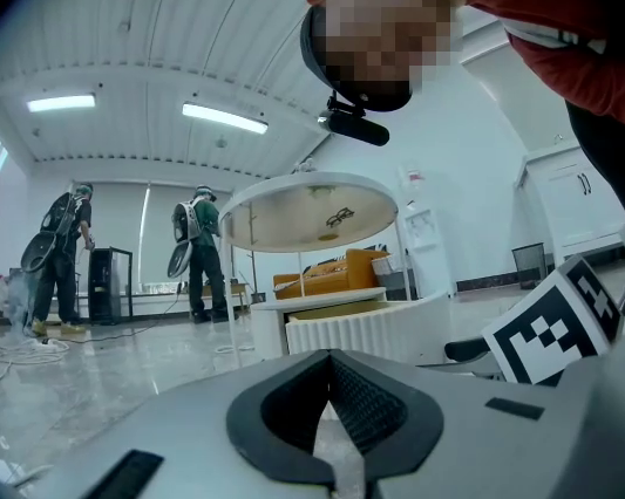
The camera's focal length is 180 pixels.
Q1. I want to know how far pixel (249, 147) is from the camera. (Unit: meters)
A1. 2.963 m

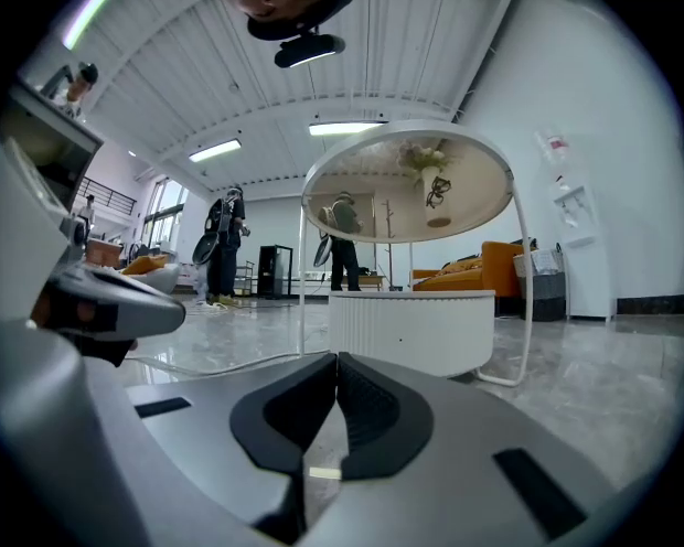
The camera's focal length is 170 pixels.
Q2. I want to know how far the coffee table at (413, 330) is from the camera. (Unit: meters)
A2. 0.242 m

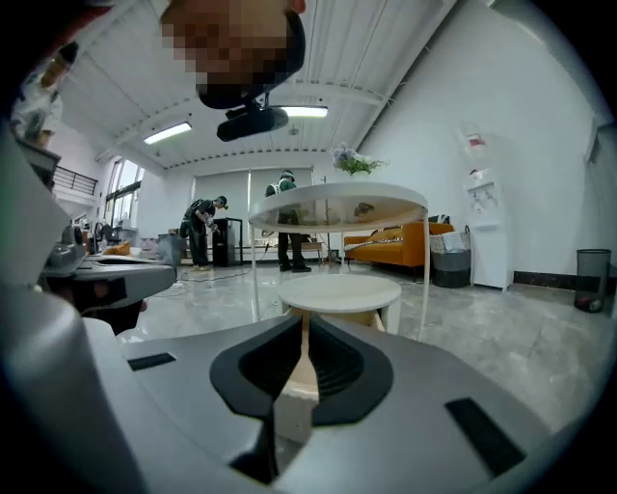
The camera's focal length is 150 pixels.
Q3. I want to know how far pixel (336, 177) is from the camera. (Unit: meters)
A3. 3.593 m

